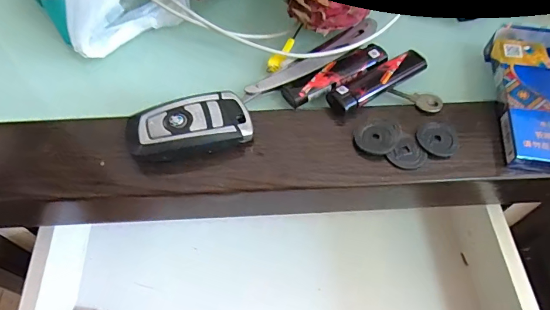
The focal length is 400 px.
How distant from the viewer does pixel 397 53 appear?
0.945 ft

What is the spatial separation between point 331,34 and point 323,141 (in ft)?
0.328

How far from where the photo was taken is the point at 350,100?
260mm

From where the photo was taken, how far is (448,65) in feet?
0.944

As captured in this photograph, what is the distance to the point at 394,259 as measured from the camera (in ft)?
1.213

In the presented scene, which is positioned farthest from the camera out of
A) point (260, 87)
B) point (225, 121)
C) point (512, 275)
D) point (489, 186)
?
point (489, 186)

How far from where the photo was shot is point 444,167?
24.3 cm

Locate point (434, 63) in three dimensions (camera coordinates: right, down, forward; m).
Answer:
(0.115, -0.066, 0.287)

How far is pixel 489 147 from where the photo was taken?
250mm

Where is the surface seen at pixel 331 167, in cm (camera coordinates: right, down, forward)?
(3.5, 0.8, 24.4)

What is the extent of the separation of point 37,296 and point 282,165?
8.60 inches

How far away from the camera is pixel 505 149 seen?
24.8cm

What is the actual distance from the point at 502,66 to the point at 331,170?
0.140 metres

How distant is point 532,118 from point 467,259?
17.7 cm

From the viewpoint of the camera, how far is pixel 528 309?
0.292 m

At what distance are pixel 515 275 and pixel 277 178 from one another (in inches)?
8.16

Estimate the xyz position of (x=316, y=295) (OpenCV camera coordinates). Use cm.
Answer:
(3.8, 12.8, 36.3)

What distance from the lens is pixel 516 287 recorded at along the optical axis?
0.301 m

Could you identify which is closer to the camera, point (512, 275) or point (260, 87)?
point (260, 87)

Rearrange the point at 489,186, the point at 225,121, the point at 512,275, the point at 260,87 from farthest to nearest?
the point at 489,186 → the point at 512,275 → the point at 260,87 → the point at 225,121

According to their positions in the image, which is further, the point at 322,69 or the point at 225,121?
the point at 322,69

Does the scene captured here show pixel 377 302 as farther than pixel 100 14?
Yes

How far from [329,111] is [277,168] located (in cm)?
5.7
